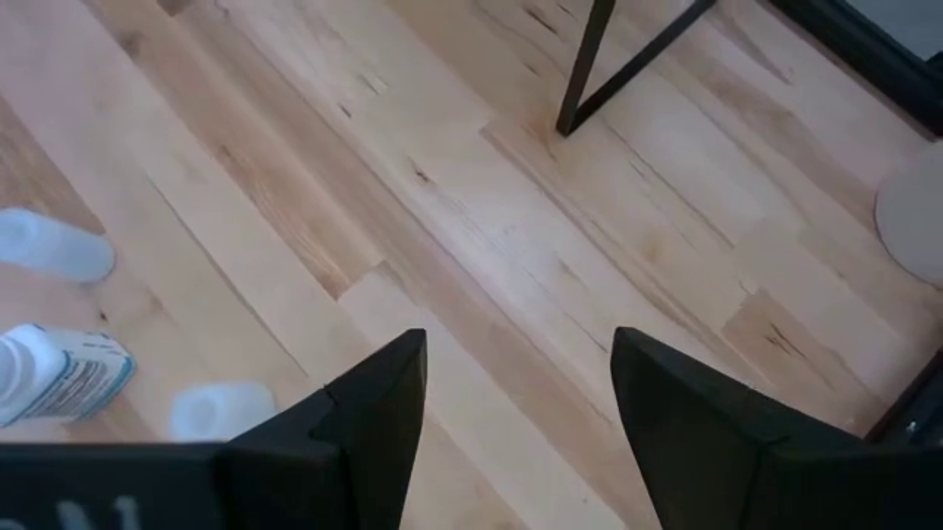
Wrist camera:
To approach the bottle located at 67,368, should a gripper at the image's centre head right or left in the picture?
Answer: left
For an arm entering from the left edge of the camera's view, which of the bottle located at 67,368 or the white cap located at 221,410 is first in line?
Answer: the bottle
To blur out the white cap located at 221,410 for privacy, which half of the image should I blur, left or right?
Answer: left
